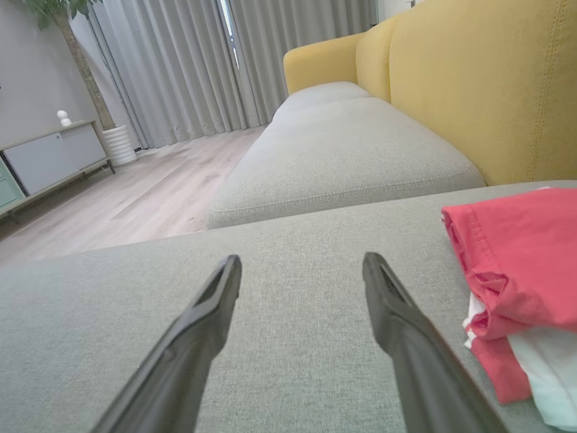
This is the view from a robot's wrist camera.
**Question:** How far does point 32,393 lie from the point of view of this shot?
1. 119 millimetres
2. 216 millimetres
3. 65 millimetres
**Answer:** 2.

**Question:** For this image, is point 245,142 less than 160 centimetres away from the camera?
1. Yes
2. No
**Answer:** 2.

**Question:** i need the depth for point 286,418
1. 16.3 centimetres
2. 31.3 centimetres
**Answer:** 1.

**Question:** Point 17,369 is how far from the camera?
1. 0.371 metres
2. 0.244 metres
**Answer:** 2.

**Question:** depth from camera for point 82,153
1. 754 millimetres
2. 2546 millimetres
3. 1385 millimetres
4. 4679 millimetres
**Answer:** 2.

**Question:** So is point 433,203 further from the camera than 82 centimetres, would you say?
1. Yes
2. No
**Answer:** 2.

